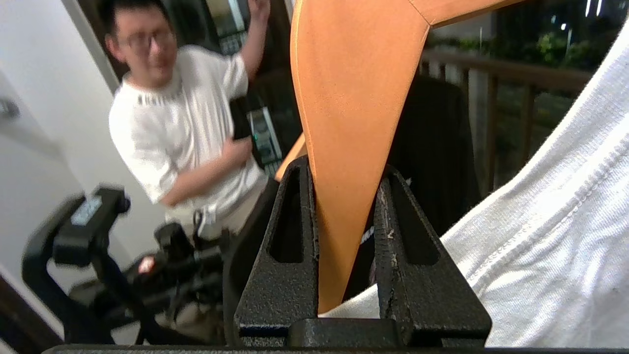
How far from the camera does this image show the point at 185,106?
1.203m

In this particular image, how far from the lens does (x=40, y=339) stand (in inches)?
45.71

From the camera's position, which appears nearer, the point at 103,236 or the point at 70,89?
the point at 103,236

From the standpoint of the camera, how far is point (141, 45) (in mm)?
1017

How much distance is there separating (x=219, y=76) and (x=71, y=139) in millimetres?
826

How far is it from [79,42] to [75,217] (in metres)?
1.482

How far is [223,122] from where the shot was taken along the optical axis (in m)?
1.300

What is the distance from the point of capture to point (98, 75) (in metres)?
1.406

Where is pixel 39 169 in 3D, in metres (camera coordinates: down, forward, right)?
(-0.042, 1.426, -1.244)

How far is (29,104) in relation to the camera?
1.434 metres

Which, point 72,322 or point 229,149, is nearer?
point 72,322

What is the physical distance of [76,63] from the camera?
137.8 cm

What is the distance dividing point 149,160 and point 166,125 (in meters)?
0.149

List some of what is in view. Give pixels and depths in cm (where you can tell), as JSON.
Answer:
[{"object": "wooden hanger", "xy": [354, 98]}, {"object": "black stand", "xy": [88, 231], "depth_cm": 25.5}]

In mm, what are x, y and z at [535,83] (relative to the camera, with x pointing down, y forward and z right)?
(-215, 708, 506)

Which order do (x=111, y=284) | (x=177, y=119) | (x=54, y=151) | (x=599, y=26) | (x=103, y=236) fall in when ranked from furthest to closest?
(x=54, y=151) → (x=177, y=119) → (x=599, y=26) → (x=111, y=284) → (x=103, y=236)

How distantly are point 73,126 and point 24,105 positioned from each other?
0.680 ft

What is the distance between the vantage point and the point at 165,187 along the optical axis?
111.6 centimetres
